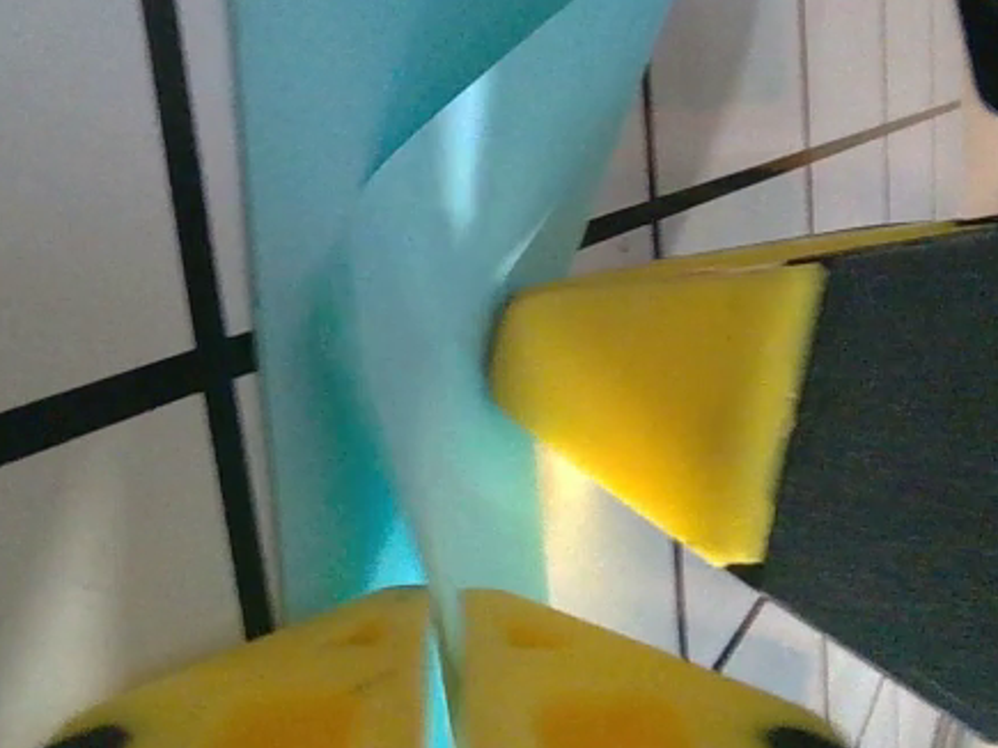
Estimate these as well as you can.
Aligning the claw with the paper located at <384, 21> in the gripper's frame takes 6 mm to the left and 55 mm up.
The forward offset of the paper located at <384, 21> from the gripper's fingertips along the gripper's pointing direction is 36 mm.
